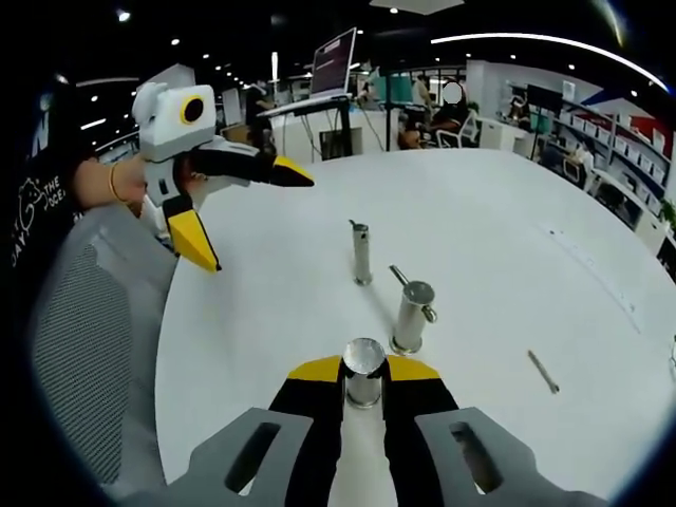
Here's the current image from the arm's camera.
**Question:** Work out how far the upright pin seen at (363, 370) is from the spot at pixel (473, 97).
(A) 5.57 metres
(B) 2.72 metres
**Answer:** (A) 5.57 metres

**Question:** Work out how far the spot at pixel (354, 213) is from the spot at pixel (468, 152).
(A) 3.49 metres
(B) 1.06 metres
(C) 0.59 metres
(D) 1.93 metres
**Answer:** (C) 0.59 metres

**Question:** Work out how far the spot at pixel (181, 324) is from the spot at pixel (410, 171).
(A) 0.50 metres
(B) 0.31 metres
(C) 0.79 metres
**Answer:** (A) 0.50 metres

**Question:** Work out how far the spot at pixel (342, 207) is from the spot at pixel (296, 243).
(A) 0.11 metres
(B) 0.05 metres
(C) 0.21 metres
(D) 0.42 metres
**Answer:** (A) 0.11 metres

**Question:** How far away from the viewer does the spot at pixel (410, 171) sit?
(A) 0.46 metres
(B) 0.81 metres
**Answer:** (A) 0.46 metres

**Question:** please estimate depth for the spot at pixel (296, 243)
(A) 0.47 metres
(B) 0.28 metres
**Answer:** (B) 0.28 metres

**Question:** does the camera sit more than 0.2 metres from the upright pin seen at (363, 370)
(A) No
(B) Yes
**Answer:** (A) No

